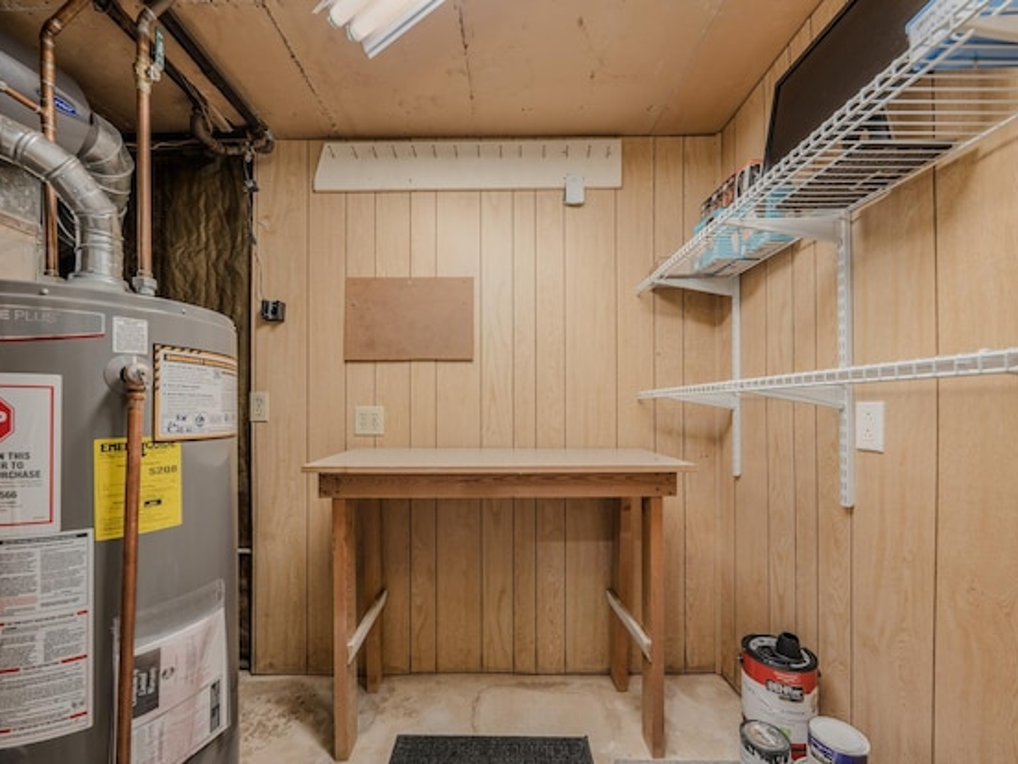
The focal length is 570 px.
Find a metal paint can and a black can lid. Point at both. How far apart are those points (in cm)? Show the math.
Metal paint can: pixel (781, 685), depth ≈ 116.7 cm
Black can lid: pixel (781, 652), depth ≈ 120.9 cm
Difference across the image ≈ 5.3 cm
Depth difference = 120.9 - 116.7 = 4.2 cm
Total distance = √(difference across the image² + depth difference²) = √(5.3² + 4.2²) = 6.8 cm
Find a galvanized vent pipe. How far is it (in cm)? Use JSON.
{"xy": [52, 174], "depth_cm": 96.7}
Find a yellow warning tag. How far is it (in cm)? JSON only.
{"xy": [150, 491], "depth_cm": 87.5}
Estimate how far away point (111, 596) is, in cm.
83.4
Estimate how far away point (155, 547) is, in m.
0.88
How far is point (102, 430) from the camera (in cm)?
83.3
